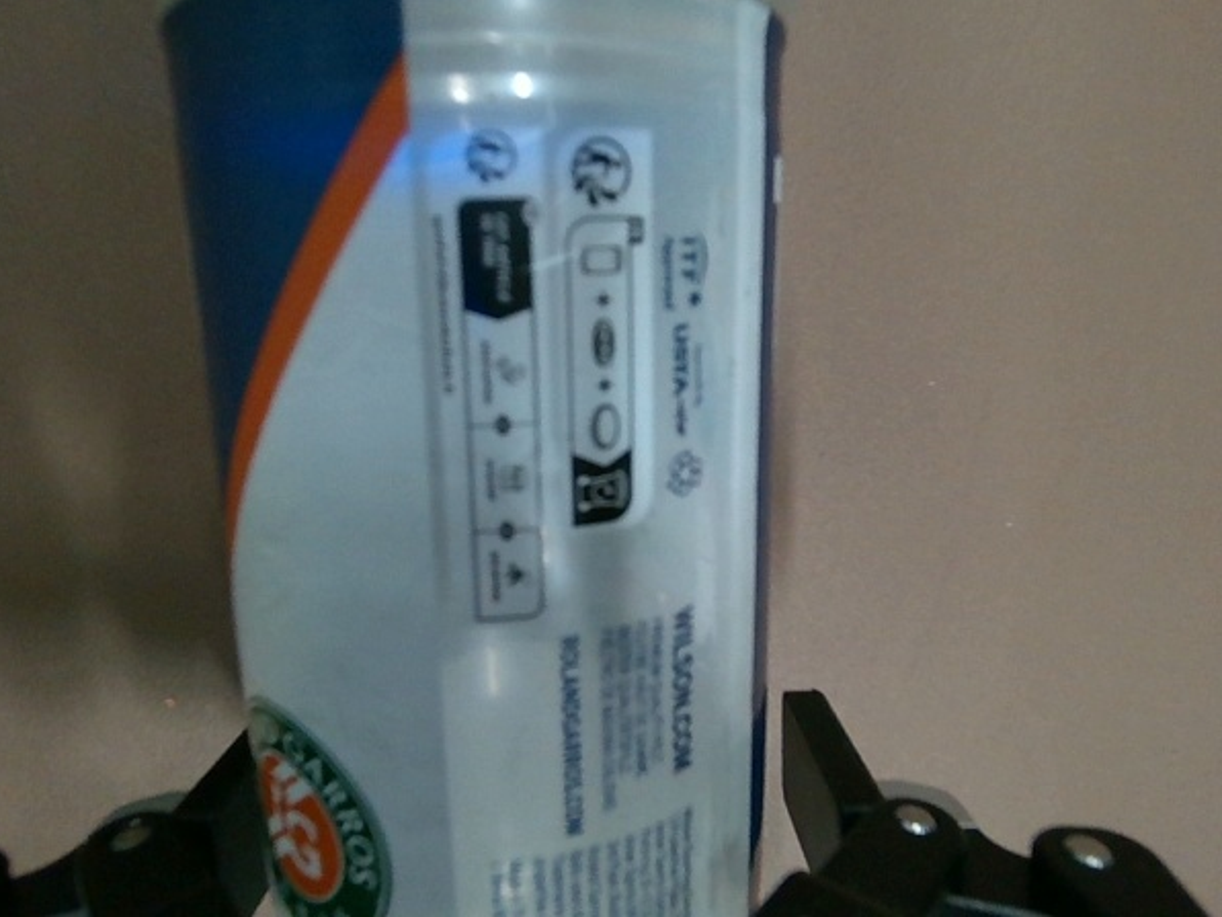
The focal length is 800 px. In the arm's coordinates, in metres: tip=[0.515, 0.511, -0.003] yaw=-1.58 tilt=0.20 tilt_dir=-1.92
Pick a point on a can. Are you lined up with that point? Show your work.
Can: at (482, 158)
Spot straight below the gripper: (544, 688)
Gap right in the picture ≈ -0.013 m
Gap up in the picture ≈ 0.101 m
Picture right, in the arm's axes = (cos(yaw), sin(yaw)) = (cos(-1.58), sin(-1.58)) = (-0.009, -1.000)
Picture up, in the arm's axes = (-sin(yaw), cos(yaw)) = (1.000, -0.009)
Move = gap right × picture right + gap up × picture up = -0.013 × (-0.009, -1.000) + 0.101 × (1.000, -0.009) = (0.101, 0.012) m
Target = tip + move = (0.515, 0.511) + (0.101, 0.012) = (0.616, 0.523) m
Distance to move = √(0.101² + 0.012²) = 0.102 m
Lined up (within 0.02 m)? 0.102 ≥ 0.02, so no
